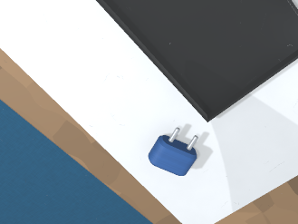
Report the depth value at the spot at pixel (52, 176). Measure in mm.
1611 millimeters.
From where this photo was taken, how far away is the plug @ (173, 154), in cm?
42.5 centimeters.
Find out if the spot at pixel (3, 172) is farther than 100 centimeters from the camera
Yes.
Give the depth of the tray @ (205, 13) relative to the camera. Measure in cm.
38.2 centimeters.
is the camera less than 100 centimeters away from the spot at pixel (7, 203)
No.
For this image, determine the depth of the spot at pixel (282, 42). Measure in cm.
39.4 centimeters.
